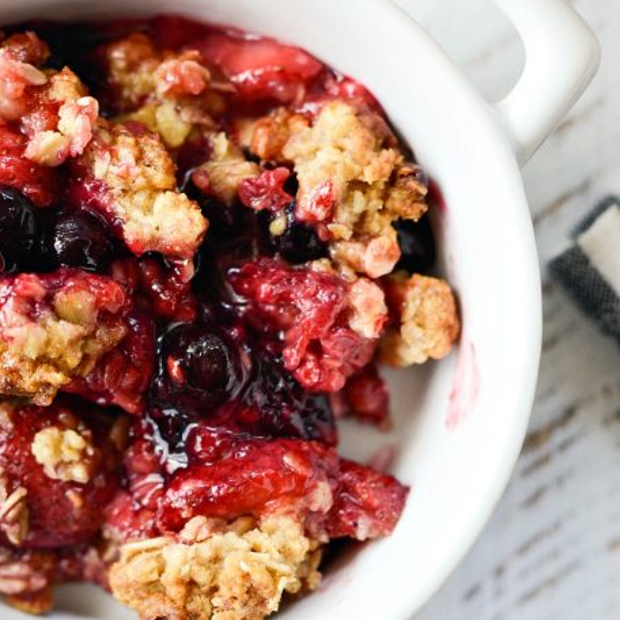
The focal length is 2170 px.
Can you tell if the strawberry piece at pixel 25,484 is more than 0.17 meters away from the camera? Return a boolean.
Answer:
True
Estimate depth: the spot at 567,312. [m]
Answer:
Looks like 0.380 meters.
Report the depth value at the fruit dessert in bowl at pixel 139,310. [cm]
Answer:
Somewhere near 33.5 centimeters.
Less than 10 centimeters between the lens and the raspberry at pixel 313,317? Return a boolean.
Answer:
False
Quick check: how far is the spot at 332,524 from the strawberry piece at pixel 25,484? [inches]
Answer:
Just about 1.9 inches.
